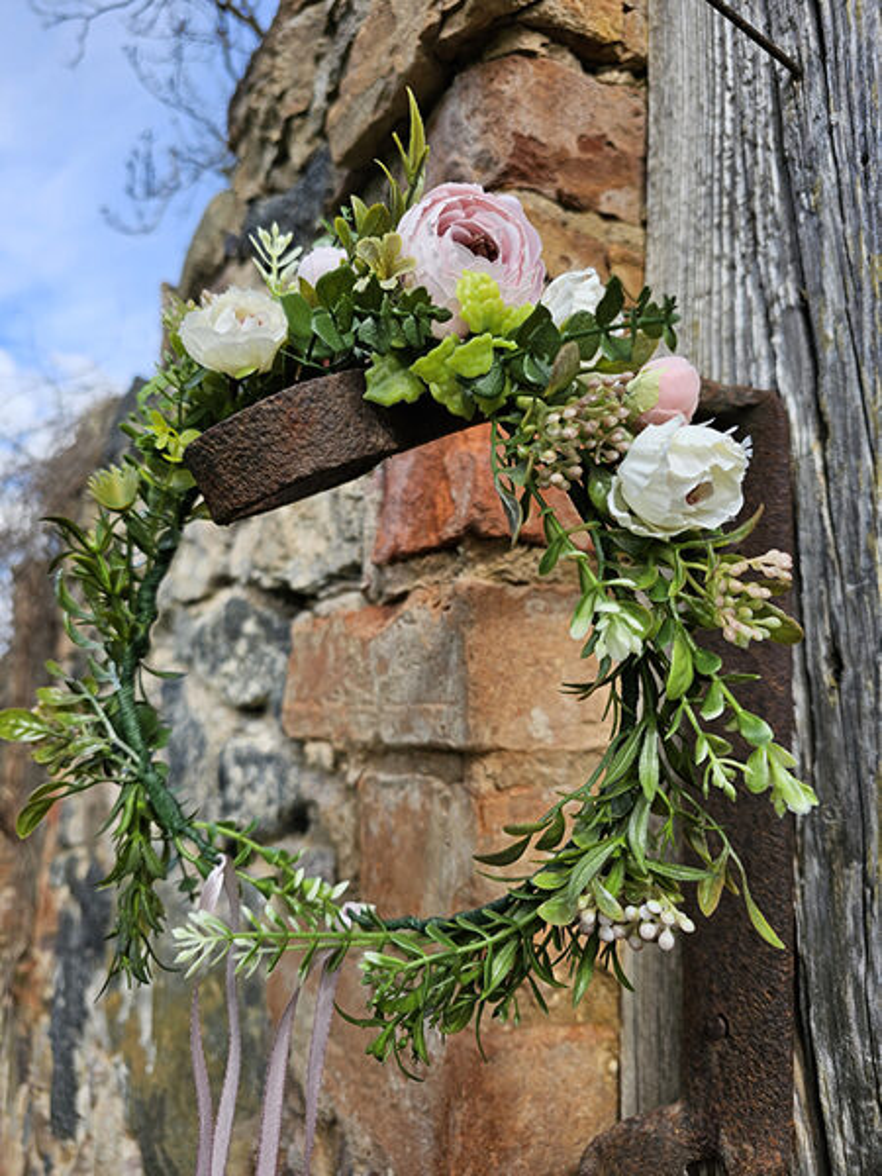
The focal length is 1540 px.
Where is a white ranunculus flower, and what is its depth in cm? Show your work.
Position in the image: (679, 479)
Opposite edges: (608, 504), (745, 455)
Size in pixels = sqrt((745 - 608)**2 + (504 - 455)**2) = 145 px
Real size ~ 4.7 cm
Distance from the camera = focal length * real size / size in pixels = 1540 * 4.7 / 145 = 49.9 cm
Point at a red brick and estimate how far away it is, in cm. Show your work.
Position in the image: (445, 671)
Opposite edges: (289, 675), (590, 671)
Size in pixels = sqrt((590 - 289)**2 + (675 - 671)**2) = 301 px
Real size ~ 13.4 cm
Distance from the camera = focal length * real size / size in pixels = 1540 * 13.4 / 301 = 68.6 cm
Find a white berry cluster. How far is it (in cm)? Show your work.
Position in the image: (636, 924)
Opposite edges: (579, 920), (694, 926)
Size in pixels = sqrt((694 - 579)**2 + (926 - 920)**2) = 115 px
Real size ~ 3.6 cm
Distance from the camera = focal length * real size / size in pixels = 1540 * 3.6 / 115 = 48.2 cm
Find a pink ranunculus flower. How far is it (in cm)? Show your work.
Position in the image: (471, 245)
Opposite edges: (400, 222), (543, 271)
Size in pixels = sqrt((543 - 400)**2 + (271 - 222)**2) = 151 px
Real size ~ 5.1 cm
Distance from the camera = focal length * real size / size in pixels = 1540 * 5.1 / 151 = 52.0 cm
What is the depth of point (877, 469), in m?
0.571
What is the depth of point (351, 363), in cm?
53.6
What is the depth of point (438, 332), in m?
0.521
